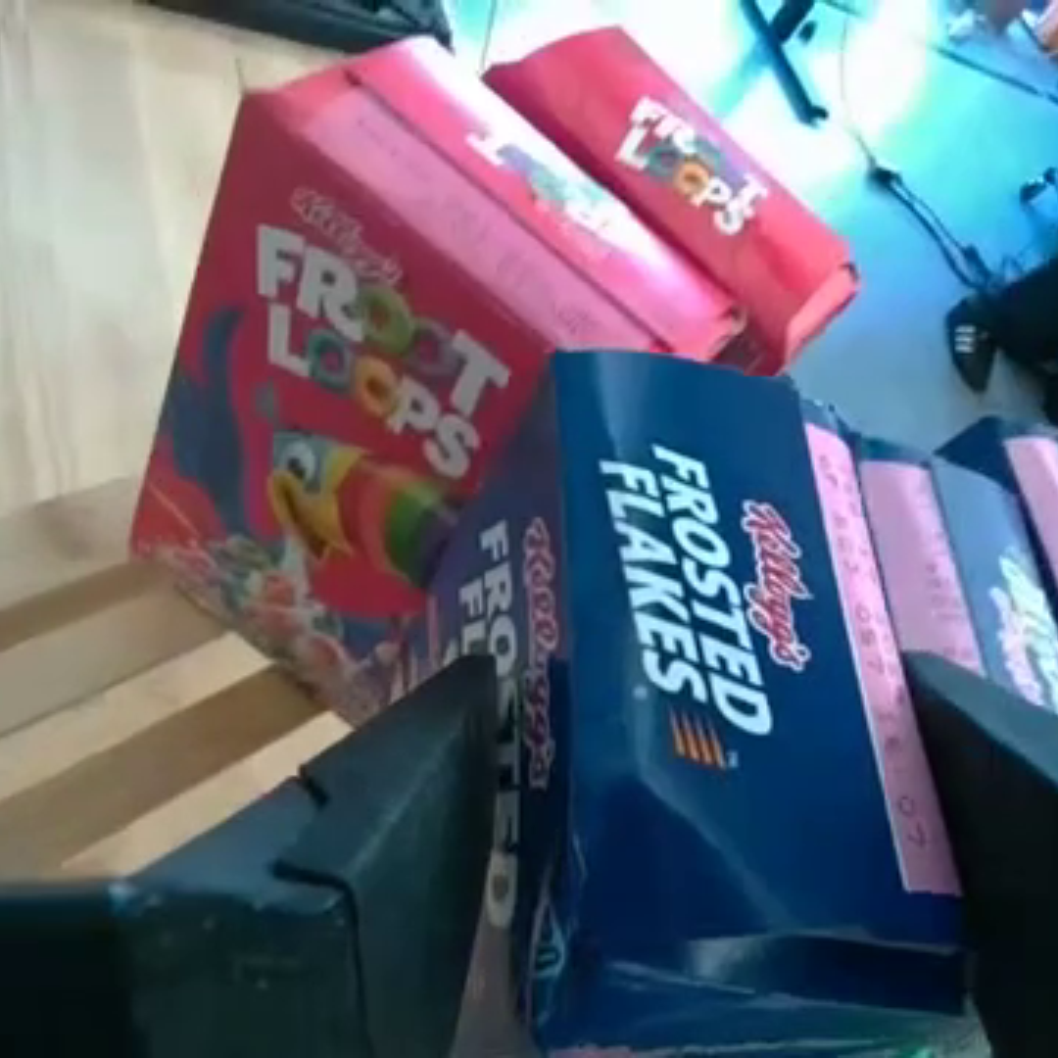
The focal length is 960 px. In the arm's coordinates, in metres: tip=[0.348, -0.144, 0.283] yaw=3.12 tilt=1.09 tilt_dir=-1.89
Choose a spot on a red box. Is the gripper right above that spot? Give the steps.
Red box: pixel (586, 86)
Going straight down, the gripper lands at: (713, 691)
Offset right in the picture ≈ -0.022 m
Offset up in the picture ≈ 0.107 m
Picture right, in the arm's axes = (cos(yaw), sin(yaw)) = (cos(3.12), sin(3.12)) = (-1.000, 0.022)
Picture up, in the arm's axes = (-sin(yaw), cos(yaw)) = (-0.022, -1.000)
Move = offset right · picture right + offset up · picture up = -0.022 · (-1.000, 0.022) + 0.107 · (-0.022, -1.000) = (0.020, -0.107) m
Goal = tip + move = (0.348, -0.144) + (0.020, -0.107) = (0.368, -0.251) m
Length of the move = √(0.020² + (-0.107)²) = 0.109 m
Lined up (within 0.02 m)? 0.109 ≥ 0.02, so no
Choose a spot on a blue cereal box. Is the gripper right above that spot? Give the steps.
Blue cereal box: pixel (724, 894)
Going straight down, the gripper lands at: (713, 691)
Offset right in the picture ≈ -0.011 m
Offset up in the picture ≈ -0.028 m
Picture right, in the arm's axes = (cos(yaw), sin(yaw)) = (cos(3.12), sin(3.12)) = (-1.000, 0.022)
Picture up, in the arm's axes = (-sin(yaw), cos(yaw)) = (-0.022, -1.000)
Move = offset right · picture right + offset up · picture up = -0.011 · (-1.000, 0.022) + (-0.028) · (-0.022, -1.000) = (0.012, 0.028) m
Goal = tip + move = (0.348, -0.144) + (0.012, 0.028) = (0.360, -0.116) m
Length of the move = √(0.012² + 0.028²) = 0.030 m
Lined up (within 0.02 m)? 0.030 ≥ 0.02, so no
